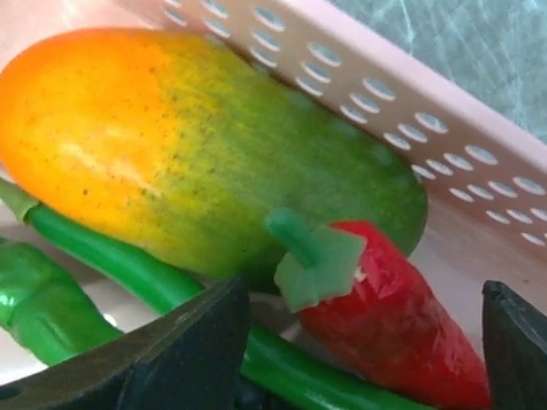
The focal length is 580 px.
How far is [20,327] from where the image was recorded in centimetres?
16.5

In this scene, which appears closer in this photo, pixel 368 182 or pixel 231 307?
pixel 231 307

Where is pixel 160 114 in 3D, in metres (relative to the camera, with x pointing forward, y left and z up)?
(0.145, 0.026, 0.021)

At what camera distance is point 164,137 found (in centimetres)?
14.5

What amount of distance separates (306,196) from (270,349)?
4.3 centimetres

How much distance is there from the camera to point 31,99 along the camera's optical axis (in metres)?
0.148

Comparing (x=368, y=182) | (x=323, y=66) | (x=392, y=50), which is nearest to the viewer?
(x=392, y=50)

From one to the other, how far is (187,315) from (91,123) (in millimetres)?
53

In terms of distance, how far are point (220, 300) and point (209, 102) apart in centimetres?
5.0

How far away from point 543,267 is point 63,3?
0.185m

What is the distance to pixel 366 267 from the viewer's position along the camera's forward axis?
0.142 m

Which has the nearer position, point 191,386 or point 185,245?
point 191,386

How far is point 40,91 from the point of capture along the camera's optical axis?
14.8 centimetres

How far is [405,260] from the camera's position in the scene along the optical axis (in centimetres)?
14.9

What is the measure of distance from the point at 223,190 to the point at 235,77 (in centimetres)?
3.1

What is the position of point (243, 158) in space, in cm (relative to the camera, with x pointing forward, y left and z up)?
(14.9, 0.7, 1.1)

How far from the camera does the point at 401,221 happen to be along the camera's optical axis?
0.544 feet

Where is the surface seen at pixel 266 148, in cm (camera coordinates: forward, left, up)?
(15.1, 0.1, 1.4)

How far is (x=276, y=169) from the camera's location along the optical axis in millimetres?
152

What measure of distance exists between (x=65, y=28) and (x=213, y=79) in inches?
2.84

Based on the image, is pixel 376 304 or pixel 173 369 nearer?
pixel 173 369

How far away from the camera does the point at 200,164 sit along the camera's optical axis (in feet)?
0.479

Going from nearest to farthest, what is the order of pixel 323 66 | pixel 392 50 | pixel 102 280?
pixel 392 50 < pixel 323 66 < pixel 102 280
